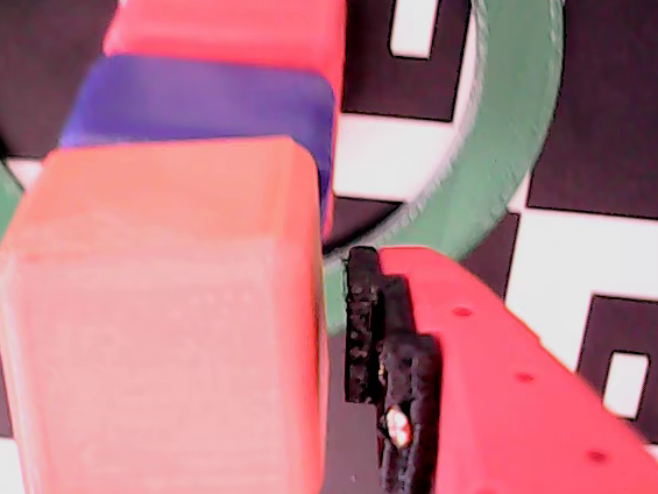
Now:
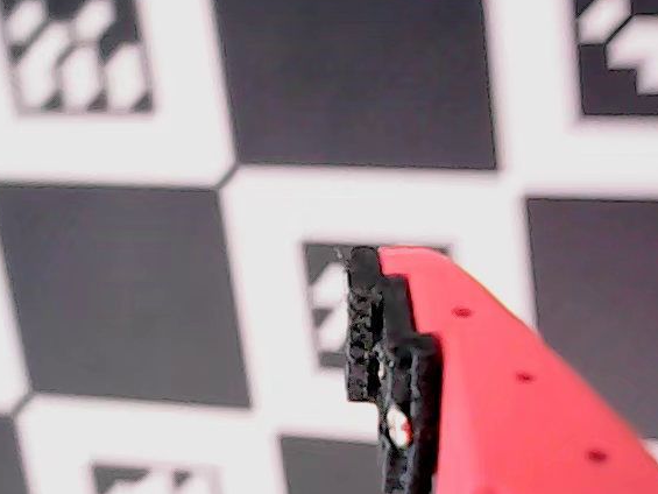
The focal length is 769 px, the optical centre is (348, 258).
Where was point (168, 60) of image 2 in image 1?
out of view
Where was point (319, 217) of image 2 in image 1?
out of view
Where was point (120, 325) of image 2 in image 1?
out of view
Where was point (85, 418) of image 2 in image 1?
out of view
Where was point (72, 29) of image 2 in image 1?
out of view
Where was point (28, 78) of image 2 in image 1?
out of view
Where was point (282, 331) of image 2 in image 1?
out of view
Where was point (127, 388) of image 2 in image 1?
out of view
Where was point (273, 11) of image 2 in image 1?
out of view
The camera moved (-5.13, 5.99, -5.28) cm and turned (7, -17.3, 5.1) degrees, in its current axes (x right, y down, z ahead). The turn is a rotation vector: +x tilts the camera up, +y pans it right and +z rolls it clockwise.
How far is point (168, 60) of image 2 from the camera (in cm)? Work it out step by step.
In image 1: out of view, so can't triangulate
Depth by eye ≈ 31.2 cm
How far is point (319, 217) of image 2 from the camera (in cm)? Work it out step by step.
In image 1: out of view, so can't triangulate
Depth by eye ≈ 31.1 cm
